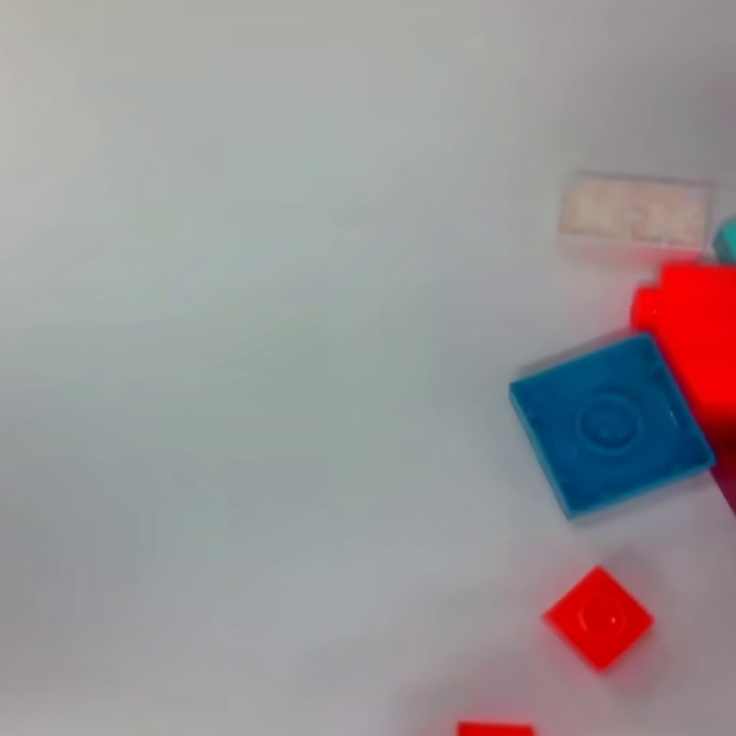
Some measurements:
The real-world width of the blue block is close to 3.3 cm.
